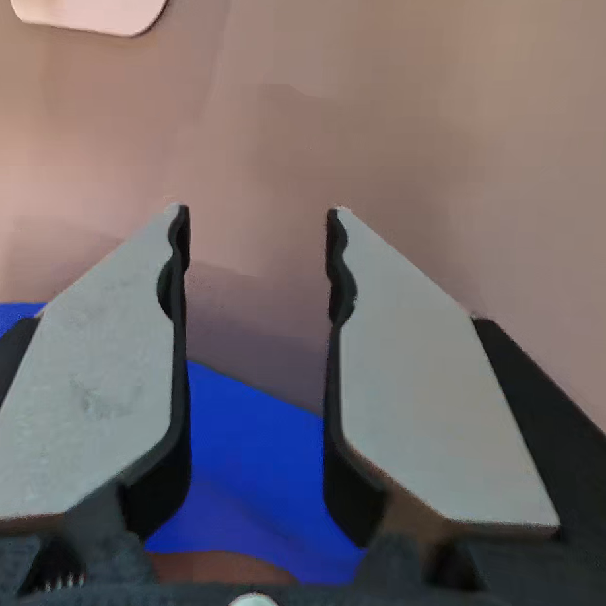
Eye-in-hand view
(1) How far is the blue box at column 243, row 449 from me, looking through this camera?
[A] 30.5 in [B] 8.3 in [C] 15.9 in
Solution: [B] 8.3 in
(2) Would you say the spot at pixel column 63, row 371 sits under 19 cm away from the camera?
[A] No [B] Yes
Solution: [B] Yes
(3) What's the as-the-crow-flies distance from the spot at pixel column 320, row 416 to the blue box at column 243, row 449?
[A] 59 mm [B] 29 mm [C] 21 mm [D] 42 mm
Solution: [A] 59 mm
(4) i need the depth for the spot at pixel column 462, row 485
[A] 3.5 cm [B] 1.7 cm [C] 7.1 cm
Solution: [C] 7.1 cm
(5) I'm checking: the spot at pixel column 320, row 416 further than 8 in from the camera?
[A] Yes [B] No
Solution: [A] Yes
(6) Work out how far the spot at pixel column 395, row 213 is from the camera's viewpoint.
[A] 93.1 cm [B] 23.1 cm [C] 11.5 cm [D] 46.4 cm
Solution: [B] 23.1 cm
